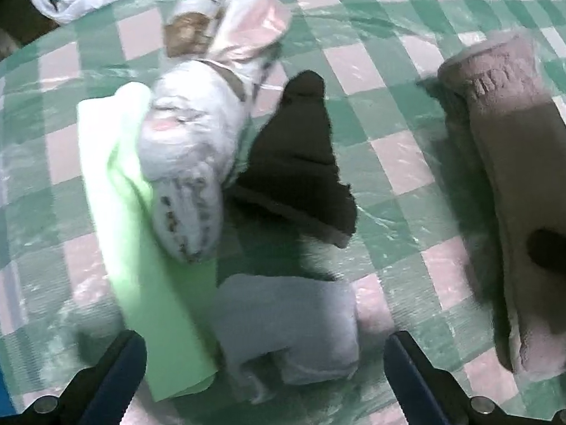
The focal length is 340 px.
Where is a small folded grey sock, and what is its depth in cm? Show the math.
Location: (293, 327)
Edges: (218, 340), (358, 328)
Apparent size = √((358 - 218)² + (340 - 328)²) = 141 px
Physical size ≈ 5.7 cm
Distance from the camera = focal length × physical size / apparent size = 340 × 5.7 / 141 = 13.7 cm
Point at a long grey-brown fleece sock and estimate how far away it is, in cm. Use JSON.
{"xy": [522, 175], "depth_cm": 13.9}
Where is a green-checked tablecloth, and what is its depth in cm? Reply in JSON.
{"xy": [383, 2], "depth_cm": 19.3}
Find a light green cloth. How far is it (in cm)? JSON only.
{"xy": [148, 266], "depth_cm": 15.2}
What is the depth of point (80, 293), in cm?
15.1
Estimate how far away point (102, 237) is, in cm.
15.5
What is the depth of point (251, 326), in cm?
13.1
